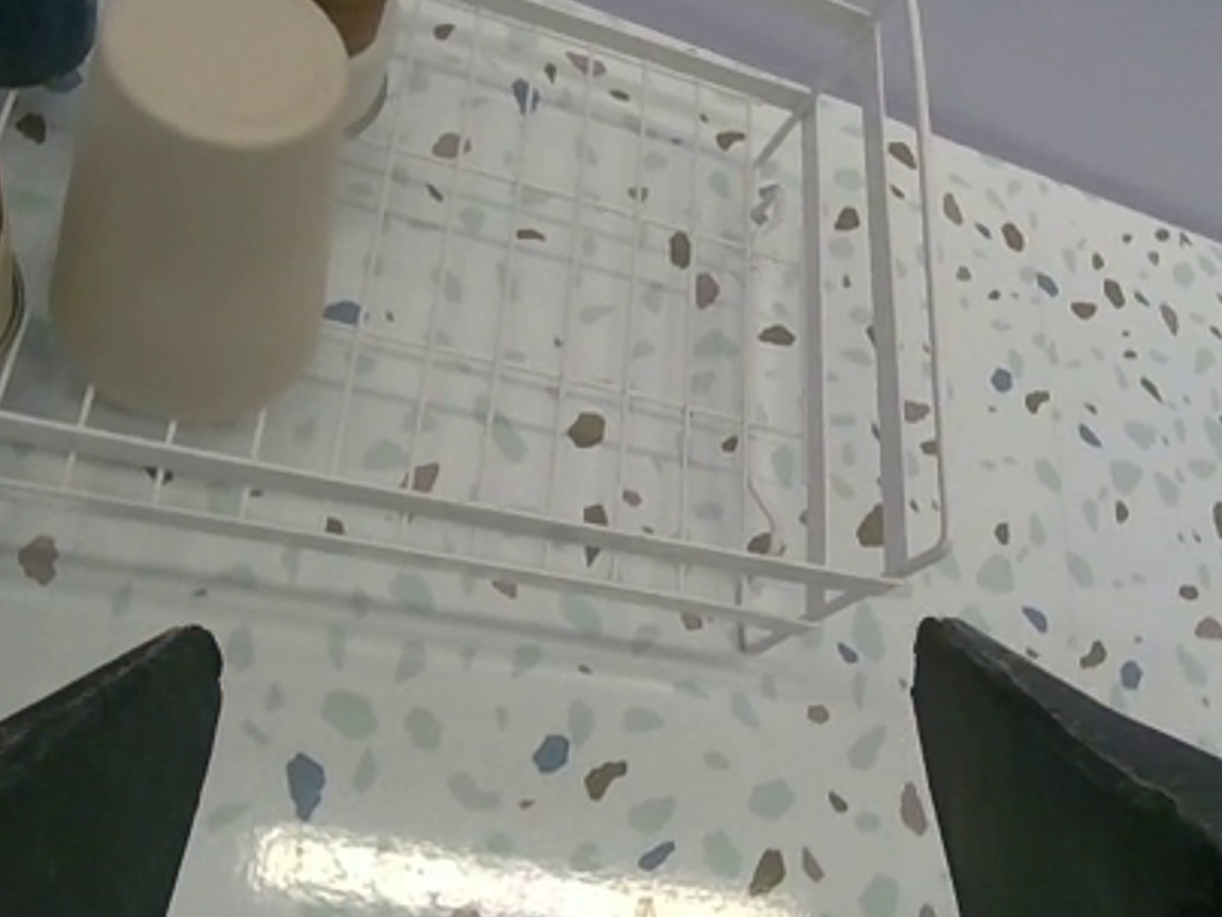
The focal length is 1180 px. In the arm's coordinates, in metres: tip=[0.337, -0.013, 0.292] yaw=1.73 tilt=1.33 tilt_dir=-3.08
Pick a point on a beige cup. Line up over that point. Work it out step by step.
Beige cup: pixel (195, 252)
Where the gripper would land: (280, 886)
Offset right in the image: about -0.058 m
Offset up in the image: about 0.144 m
Image right, in the arm's axes = (cos(yaw), sin(yaw)) = (cos(1.73), sin(1.73)) = (-0.159, 0.987)
Image up, in the arm's axes = (-sin(yaw), cos(yaw)) = (-0.987, -0.159)
Move = offset right * image right + offset up * image up = -0.058 * (-0.159, 0.987) + 0.144 * (-0.987, -0.159) = (-0.133, -0.080) m
New position = tip + move = (0.337, -0.013) + (-0.133, -0.080) = (0.204, -0.093) m
Distance to move = sqrt((-0.133)^2 + (-0.080)^2) = 0.155 m
Already lined up (within 0.02 m)? 0.155 >= 0.02, so no
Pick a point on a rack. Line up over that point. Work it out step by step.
Rack: pixel (576, 388)
Where the gripper would land: (280, 886)
Offset right in the image: about 0.095 m
Offset up in the image: about 0.203 m
Image right, in the arm's axes = (cos(yaw), sin(yaw)) = (cos(1.73), sin(1.73)) = (-0.159, 0.987)
Image up, in the arm's axes = (-sin(yaw), cos(yaw)) = (-0.987, -0.159)
Move = offset right * image right + offset up * image up = 0.095 * (-0.159, 0.987) + 0.203 * (-0.987, -0.159) = (-0.215, 0.061) m
New position = tip + move = (0.337, -0.013) + (-0.215, 0.061) = (0.122, 0.048) m
Distance to move = sqrt((-0.215)^2 + 0.061^2) = 0.223 m
Already lined up (within 0.02 m)? 0.223 >= 0.02, so no
